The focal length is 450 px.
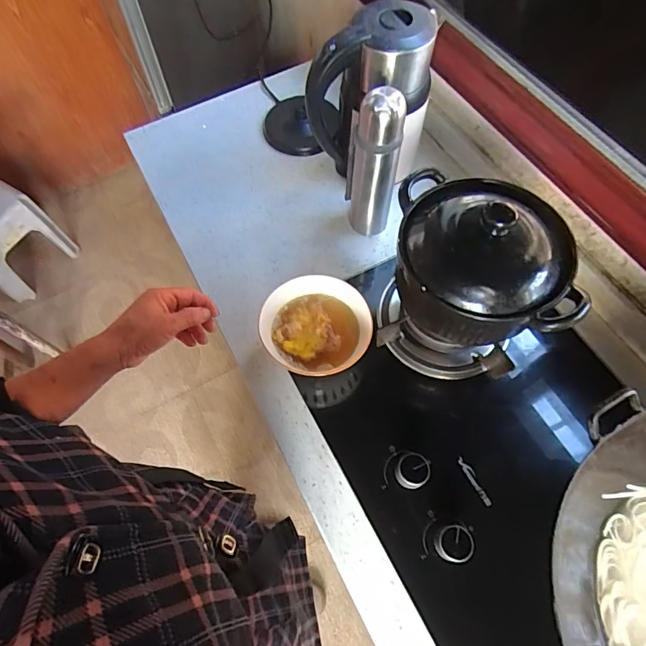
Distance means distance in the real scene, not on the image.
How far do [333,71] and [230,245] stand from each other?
1.001ft

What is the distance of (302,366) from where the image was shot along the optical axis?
0.62m

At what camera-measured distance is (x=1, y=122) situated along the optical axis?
1380mm

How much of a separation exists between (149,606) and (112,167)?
1729 millimetres

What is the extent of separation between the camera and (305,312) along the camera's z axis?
0.65 meters

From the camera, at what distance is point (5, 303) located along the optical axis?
4.745 feet

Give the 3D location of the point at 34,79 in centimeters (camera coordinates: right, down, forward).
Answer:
(-88.7, -74.5, 135.3)

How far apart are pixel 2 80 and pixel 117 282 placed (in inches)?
26.69

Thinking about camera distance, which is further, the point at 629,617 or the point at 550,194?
the point at 550,194

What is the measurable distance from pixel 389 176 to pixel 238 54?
2.423 feet

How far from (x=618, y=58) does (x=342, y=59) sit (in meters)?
0.39

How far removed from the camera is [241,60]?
1.16 metres

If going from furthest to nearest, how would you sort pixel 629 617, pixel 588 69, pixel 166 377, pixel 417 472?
1. pixel 166 377
2. pixel 588 69
3. pixel 417 472
4. pixel 629 617

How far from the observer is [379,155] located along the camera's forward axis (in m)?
0.63

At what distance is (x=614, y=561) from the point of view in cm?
46.0

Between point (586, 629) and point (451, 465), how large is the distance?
0.30m

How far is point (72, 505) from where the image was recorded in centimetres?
22.8

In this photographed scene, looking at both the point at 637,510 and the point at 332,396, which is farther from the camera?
the point at 332,396

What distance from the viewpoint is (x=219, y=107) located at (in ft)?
3.00

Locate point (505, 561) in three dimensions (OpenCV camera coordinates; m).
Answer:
(0.260, 0.342, 0.640)

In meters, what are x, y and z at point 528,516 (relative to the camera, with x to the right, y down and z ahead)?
(0.288, 0.273, 0.635)

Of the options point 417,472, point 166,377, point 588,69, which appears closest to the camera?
point 417,472

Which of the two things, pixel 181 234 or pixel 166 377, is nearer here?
pixel 181 234
